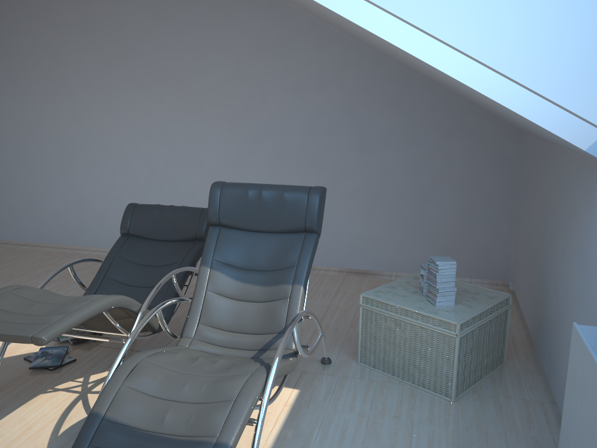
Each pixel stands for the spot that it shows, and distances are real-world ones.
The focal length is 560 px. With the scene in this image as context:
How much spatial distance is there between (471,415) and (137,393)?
75.2 inches

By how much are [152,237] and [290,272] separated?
1.49 metres

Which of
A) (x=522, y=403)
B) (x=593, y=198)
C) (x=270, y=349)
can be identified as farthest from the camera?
(x=522, y=403)

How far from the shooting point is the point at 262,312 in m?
3.30

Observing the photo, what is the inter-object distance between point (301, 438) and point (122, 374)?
1037mm

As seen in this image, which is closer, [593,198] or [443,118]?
[593,198]

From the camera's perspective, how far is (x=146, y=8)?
19.5 feet

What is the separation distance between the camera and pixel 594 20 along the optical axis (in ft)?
4.04

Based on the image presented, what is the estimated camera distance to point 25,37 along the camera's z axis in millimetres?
6351

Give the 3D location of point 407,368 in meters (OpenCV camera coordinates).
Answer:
(0.70, 0.93, 3.63)

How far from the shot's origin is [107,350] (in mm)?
4067

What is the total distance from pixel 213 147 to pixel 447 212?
2541 millimetres

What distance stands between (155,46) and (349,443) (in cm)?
463

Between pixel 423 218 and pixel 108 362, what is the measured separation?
3.28 m

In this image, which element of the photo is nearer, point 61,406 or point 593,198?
point 593,198

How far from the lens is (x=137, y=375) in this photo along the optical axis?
2.59 m

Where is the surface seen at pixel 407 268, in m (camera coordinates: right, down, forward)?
(1.12, 0.46, 5.82)

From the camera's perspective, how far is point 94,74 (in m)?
6.24

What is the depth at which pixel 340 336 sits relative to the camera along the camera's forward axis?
4.34 meters

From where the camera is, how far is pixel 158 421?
2.39m

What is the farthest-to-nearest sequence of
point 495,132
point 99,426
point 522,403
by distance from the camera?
point 495,132, point 522,403, point 99,426

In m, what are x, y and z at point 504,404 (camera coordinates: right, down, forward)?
(1.24, 1.09, 3.39)

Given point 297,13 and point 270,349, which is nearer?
point 270,349
